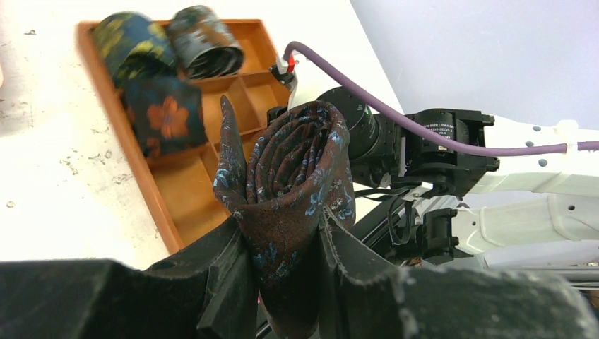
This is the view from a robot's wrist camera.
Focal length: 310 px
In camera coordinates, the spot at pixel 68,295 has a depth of 3.1 centimetres.
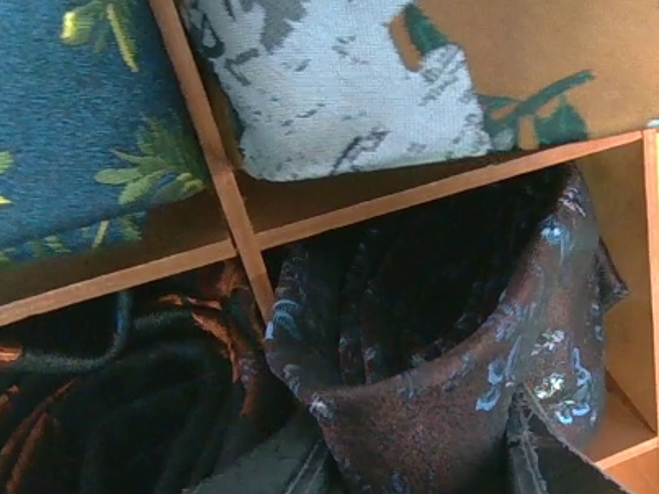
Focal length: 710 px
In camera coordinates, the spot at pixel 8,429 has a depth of 15.2 centimetres.
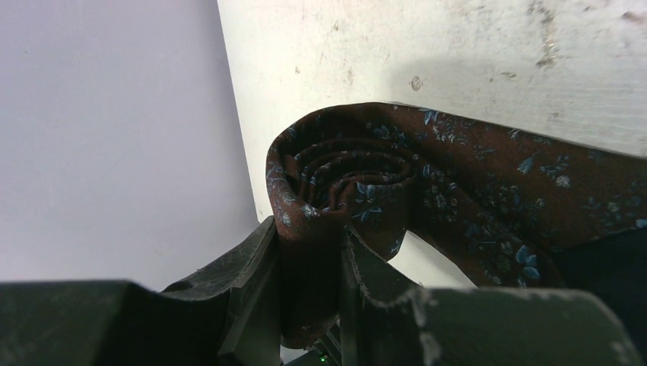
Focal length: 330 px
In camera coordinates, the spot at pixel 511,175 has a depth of 12.2 centimetres.
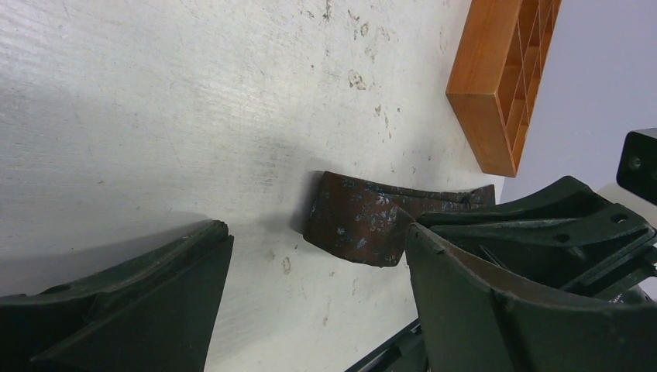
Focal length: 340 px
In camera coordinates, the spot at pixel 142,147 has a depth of 11.9 centimetres.
